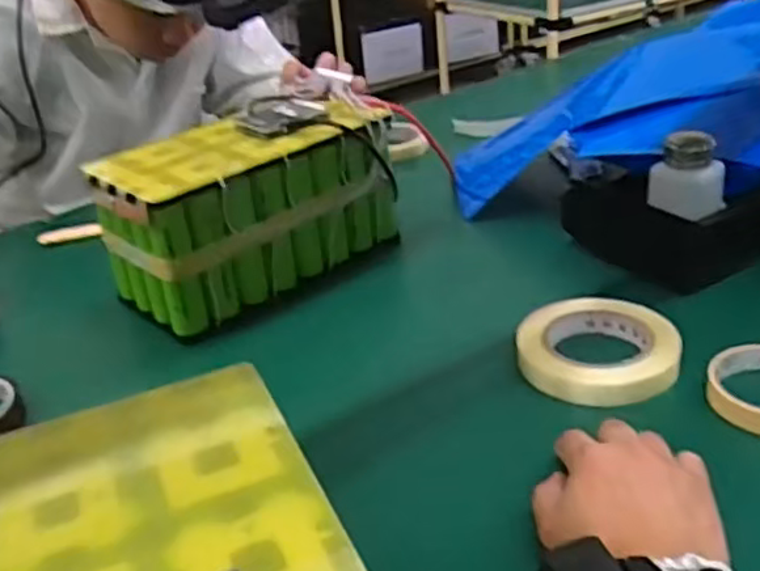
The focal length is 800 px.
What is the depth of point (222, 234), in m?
0.740
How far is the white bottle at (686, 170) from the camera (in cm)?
70.7
